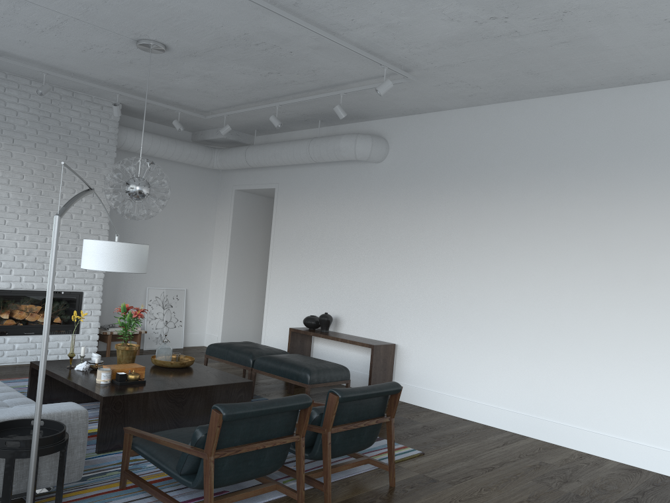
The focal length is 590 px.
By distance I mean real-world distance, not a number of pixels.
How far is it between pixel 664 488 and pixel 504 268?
228 cm

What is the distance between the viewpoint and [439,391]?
6197mm

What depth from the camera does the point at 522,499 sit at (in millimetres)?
3901

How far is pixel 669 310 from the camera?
188 inches

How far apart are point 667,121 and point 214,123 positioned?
5495 mm

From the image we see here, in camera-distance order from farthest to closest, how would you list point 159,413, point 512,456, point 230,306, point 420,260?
point 230,306 → point 420,260 → point 512,456 → point 159,413

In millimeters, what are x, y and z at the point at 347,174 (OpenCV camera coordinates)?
(162, -960, 7342)

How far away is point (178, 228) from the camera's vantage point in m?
8.72

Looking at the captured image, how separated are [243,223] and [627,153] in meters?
5.65

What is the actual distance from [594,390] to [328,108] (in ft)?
13.3

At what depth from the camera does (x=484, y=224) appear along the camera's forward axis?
5.98 metres

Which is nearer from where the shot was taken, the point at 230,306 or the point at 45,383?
the point at 45,383

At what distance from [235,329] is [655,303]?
5996mm

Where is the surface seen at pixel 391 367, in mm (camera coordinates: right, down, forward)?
(631, 1292, 6543)

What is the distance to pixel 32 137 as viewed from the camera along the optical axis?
6.64 m

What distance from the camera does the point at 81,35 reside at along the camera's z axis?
200 inches

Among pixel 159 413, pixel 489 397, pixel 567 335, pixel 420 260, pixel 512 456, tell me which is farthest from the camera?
pixel 420 260

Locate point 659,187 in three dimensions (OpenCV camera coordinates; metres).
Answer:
(2.71, -0.53, 4.89)

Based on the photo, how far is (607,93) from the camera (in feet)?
17.2

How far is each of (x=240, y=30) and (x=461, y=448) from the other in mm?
3862

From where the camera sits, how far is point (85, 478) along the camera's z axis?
3.59 m

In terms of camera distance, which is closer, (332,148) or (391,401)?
(391,401)
